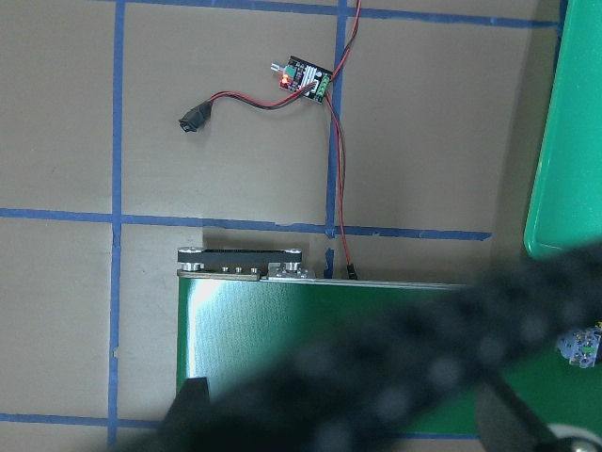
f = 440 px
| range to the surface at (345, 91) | 48.2 cm |
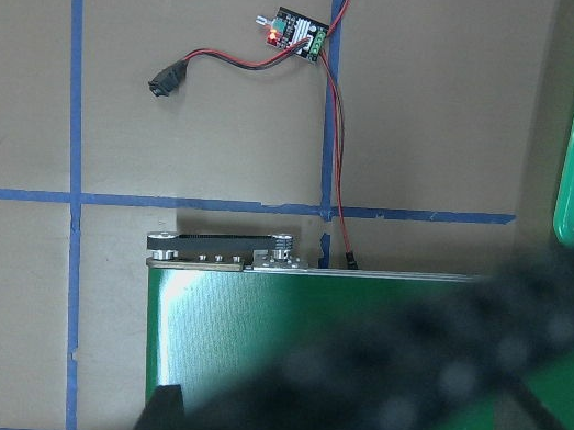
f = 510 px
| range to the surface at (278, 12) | 47.1 cm |
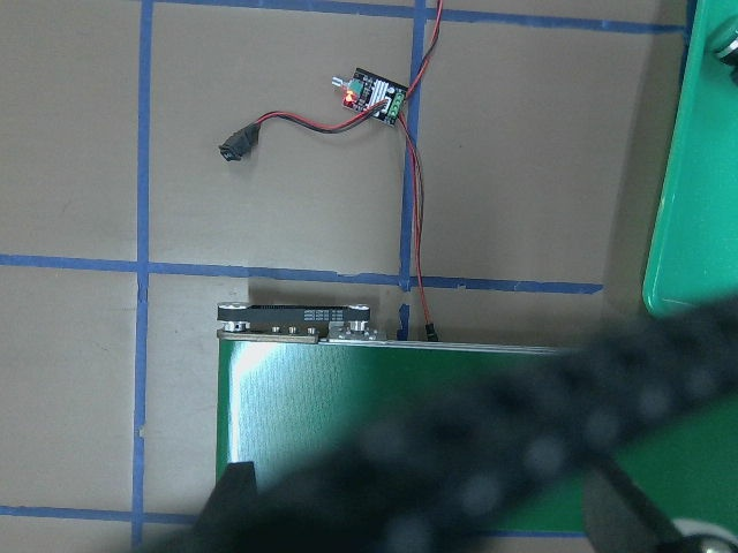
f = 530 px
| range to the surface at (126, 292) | 48.8 cm |
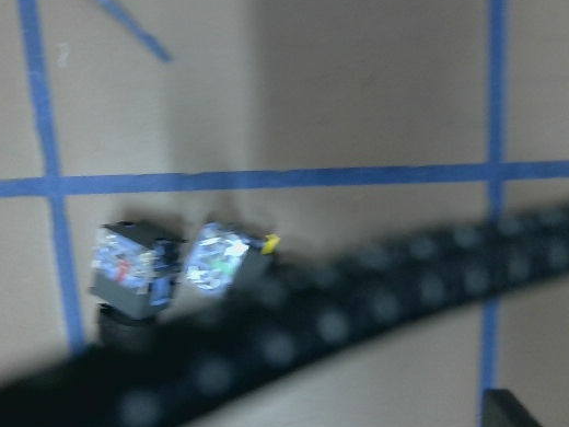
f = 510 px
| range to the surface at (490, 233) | 29.3 cm |
